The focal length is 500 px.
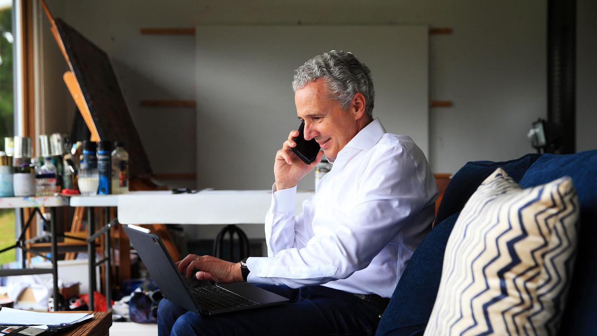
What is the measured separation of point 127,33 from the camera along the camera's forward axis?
4.93m

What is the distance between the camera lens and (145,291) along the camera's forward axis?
2.95 meters

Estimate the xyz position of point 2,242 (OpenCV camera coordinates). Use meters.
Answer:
(-2.14, 0.54, 3.57)

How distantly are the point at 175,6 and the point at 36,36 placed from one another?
1.39m

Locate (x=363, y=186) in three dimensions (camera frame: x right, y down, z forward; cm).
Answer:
(17, 5, 130)

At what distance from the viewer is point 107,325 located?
1232 millimetres

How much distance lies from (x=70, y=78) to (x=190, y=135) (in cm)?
173

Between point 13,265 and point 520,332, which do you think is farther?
point 13,265

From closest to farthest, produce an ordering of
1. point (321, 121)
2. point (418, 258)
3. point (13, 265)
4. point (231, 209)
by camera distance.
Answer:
point (418, 258) < point (321, 121) < point (231, 209) < point (13, 265)

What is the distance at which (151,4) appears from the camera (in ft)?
16.2

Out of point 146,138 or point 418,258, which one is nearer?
point 418,258

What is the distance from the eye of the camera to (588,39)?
5.06 meters

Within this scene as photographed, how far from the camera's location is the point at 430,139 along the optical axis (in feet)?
16.5

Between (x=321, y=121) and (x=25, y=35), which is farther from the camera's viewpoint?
(x=25, y=35)

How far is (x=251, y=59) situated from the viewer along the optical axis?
195 inches

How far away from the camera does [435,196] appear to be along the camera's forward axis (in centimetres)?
136

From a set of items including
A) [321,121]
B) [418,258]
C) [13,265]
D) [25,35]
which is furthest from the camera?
[25,35]

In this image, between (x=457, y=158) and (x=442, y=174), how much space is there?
0.22 m

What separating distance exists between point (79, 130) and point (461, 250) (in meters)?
3.95

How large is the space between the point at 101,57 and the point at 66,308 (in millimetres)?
2411

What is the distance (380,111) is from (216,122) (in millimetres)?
1643

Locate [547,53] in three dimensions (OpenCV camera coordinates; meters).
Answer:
(2.47, -1.13, 4.90)

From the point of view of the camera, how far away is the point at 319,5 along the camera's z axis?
196 inches
